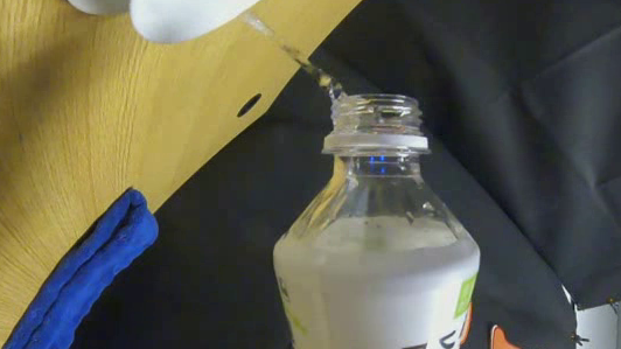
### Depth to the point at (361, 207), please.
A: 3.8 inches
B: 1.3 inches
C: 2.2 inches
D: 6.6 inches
A

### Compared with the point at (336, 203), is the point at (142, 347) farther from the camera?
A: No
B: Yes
B

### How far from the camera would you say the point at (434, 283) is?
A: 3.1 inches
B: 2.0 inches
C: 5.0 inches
A

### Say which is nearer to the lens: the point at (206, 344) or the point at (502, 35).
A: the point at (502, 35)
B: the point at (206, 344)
B

